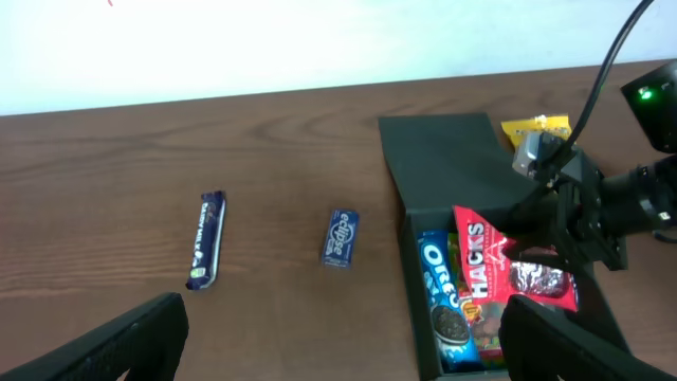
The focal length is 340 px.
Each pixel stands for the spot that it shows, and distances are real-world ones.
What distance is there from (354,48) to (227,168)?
32.1 centimetres

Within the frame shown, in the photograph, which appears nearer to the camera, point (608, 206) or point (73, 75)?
point (608, 206)

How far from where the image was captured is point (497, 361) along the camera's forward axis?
0.375 metres

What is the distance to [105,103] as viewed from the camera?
661 millimetres

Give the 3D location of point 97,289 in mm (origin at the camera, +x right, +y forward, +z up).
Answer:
(-322, 450, -131)

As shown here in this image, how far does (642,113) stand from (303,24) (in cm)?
50.2

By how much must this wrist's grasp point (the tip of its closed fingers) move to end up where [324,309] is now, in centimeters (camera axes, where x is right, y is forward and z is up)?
(-2.1, 34.1, -11.7)

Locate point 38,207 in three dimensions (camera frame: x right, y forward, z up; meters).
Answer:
(-0.462, 0.519, -0.026)

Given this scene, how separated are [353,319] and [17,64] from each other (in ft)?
2.320

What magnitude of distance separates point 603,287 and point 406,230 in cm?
27.6

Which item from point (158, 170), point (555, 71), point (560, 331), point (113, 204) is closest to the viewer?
point (560, 331)

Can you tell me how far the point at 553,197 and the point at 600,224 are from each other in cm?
6.5

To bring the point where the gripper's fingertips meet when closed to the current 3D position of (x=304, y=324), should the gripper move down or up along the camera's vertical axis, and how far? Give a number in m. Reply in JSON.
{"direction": "down", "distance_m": 0.132}

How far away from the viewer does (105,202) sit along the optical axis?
524 millimetres

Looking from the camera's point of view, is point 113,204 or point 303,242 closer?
point 303,242

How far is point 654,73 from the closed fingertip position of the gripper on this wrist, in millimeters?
316

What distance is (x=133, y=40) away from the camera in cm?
58.2

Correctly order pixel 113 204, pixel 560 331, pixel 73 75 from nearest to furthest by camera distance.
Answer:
pixel 560 331
pixel 113 204
pixel 73 75

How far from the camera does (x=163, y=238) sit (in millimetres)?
490

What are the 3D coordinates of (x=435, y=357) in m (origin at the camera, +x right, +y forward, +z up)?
(0.094, 0.341, -0.166)

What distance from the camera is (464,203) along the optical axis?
43.3 centimetres

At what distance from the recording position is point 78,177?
0.551 metres

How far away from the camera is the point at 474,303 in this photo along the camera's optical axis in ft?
1.395

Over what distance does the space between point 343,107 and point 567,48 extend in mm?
481

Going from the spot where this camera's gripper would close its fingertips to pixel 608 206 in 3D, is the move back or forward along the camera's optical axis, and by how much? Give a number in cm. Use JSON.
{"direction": "forward", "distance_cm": 20.9}

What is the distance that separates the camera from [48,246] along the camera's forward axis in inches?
19.08
